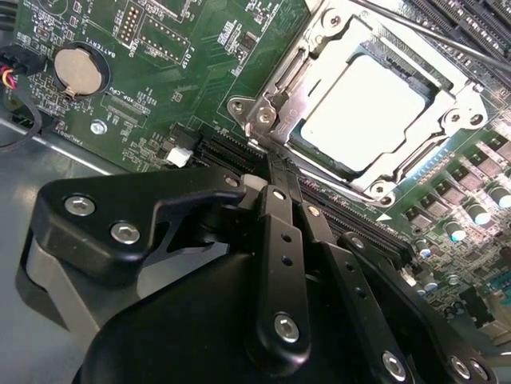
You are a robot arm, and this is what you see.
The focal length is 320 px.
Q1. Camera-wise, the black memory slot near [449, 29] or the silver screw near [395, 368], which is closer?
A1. The silver screw

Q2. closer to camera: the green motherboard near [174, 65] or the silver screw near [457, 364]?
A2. The silver screw

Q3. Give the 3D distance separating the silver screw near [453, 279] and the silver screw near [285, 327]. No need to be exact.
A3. 0.19 m

